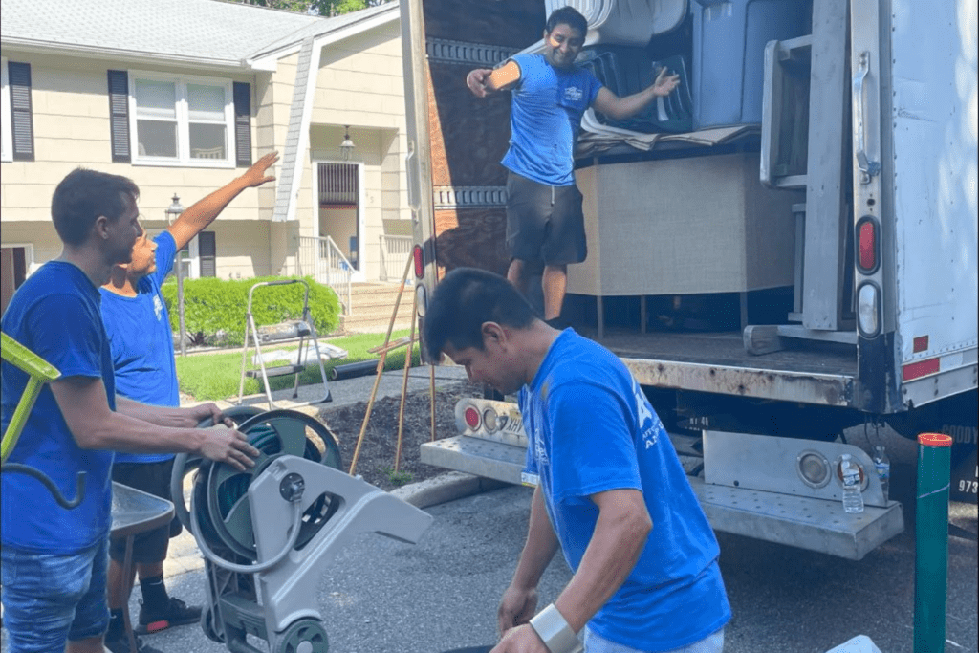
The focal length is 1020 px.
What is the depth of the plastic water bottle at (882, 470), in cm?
396.5
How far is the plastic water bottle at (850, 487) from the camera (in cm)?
393.8
